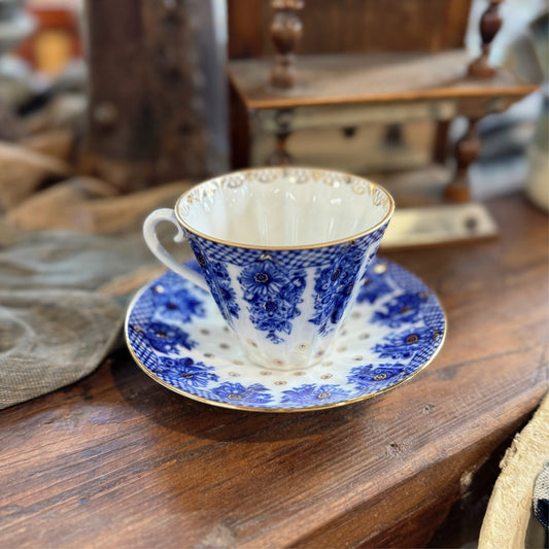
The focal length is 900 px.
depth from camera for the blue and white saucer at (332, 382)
40.3 cm

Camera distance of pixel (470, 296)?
50.3 cm

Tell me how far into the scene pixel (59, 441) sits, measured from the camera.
39.8 cm

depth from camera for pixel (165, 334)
42.9 cm

